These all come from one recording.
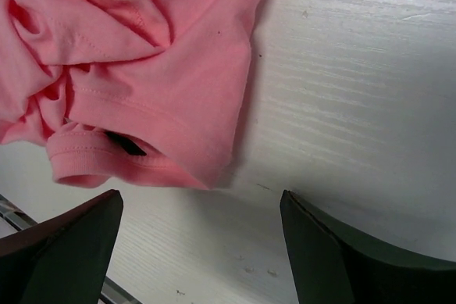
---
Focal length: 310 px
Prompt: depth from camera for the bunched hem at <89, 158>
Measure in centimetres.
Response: 15.6

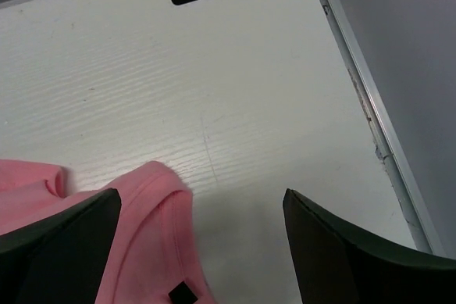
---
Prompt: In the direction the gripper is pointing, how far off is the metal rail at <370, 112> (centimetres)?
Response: 10.5

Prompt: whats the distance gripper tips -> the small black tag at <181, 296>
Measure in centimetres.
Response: 10.1

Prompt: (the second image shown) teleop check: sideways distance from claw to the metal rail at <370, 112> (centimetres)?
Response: 13.1 to the right

